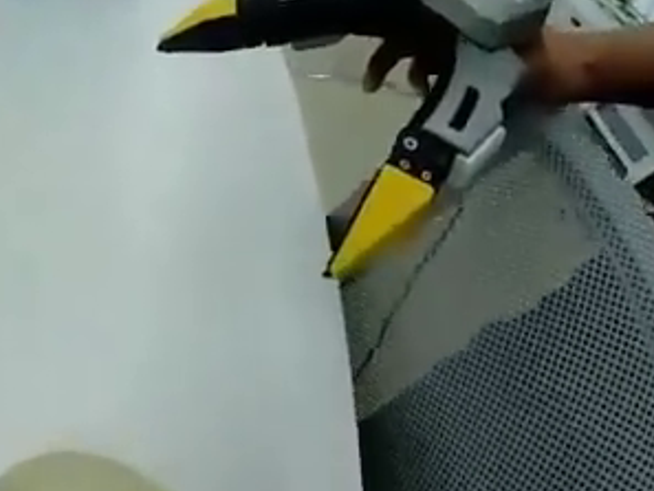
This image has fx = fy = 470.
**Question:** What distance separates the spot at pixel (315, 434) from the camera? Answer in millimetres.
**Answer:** 236 millimetres

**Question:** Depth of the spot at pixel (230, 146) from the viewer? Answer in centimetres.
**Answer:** 35.3 centimetres

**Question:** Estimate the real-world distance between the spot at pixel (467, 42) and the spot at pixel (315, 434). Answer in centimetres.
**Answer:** 21.1 centimetres

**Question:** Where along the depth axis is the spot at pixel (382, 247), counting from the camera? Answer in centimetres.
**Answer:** 17.2 centimetres

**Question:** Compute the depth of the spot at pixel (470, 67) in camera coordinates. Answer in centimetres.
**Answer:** 19.2 centimetres

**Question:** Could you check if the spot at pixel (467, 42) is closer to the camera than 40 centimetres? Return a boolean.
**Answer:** true

